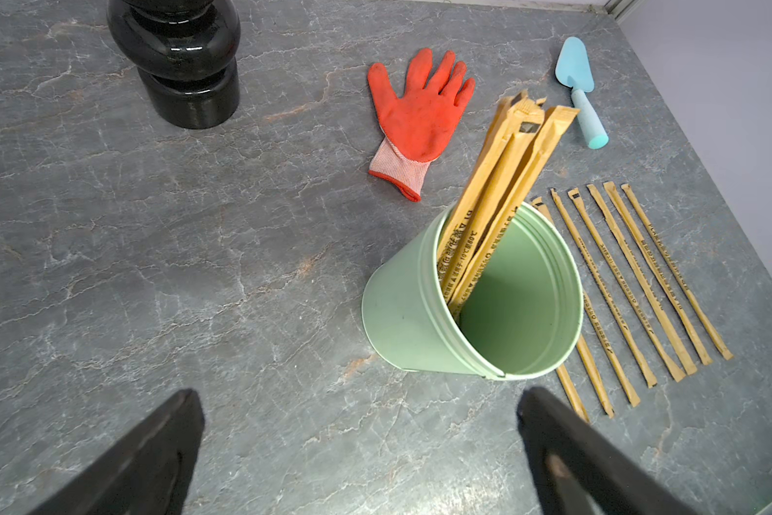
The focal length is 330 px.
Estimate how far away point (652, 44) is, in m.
0.613
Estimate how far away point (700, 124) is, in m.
0.555
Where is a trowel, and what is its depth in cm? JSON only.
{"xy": [573, 70], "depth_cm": 53.0}
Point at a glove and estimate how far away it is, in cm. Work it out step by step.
Position in the image: (420, 117)
Endpoints: (372, 96), (451, 136)
Apparent span = √((451 − 372)² + (136 − 96)²) = 89 px
Actual span ≈ 11.0 cm
Distance = focal length × actual span / apparent span = 330 × 11.0 / 89 = 40.8 cm
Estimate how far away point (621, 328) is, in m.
0.394
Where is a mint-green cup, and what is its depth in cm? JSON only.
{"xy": [541, 328], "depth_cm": 22.5}
